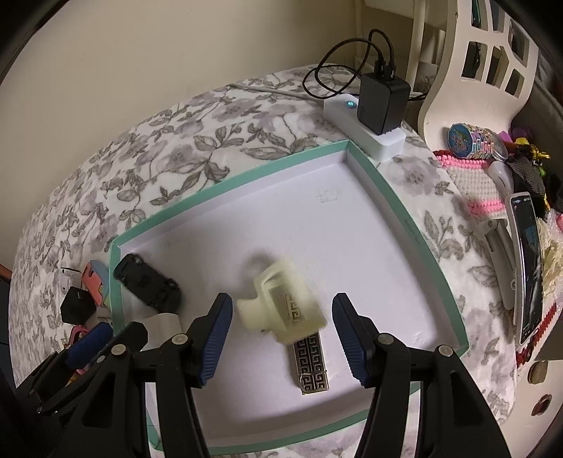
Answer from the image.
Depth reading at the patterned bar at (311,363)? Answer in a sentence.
Measured from the camera, the patterned bar at (311,363) is 0.136 meters away.
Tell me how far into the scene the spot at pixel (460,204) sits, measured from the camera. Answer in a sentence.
In camera coordinates, the spot at pixel (460,204) has a depth of 0.184 meters.
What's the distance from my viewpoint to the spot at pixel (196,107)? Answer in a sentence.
The picture puts the spot at pixel (196,107) at a depth of 0.326 meters.
